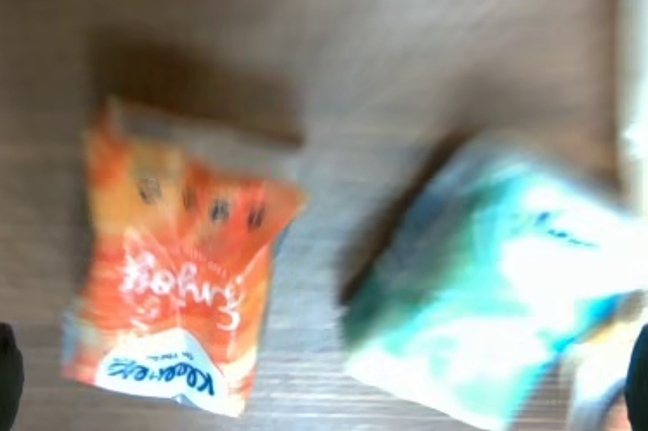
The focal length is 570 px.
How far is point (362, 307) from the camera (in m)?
0.154
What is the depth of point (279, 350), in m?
0.179
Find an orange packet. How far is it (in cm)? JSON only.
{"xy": [189, 220], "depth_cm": 12.4}
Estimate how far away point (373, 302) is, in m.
0.150
